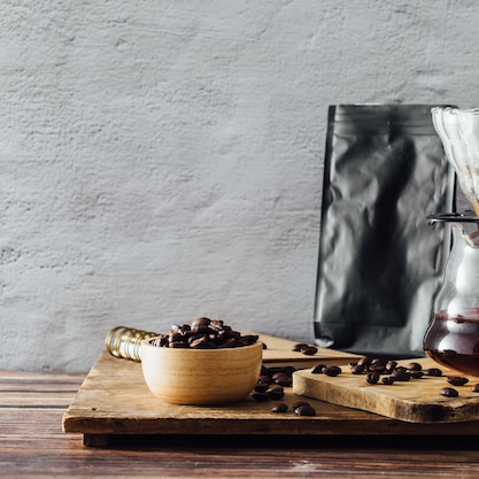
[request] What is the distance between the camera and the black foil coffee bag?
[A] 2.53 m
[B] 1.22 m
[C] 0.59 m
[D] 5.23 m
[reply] B
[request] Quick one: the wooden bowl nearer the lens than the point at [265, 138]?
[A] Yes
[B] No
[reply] A
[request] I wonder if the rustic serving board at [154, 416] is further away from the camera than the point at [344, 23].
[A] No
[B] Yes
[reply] A
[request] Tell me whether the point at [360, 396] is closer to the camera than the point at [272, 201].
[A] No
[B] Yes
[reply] B
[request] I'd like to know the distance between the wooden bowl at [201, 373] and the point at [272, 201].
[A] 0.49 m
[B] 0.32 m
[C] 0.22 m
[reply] B
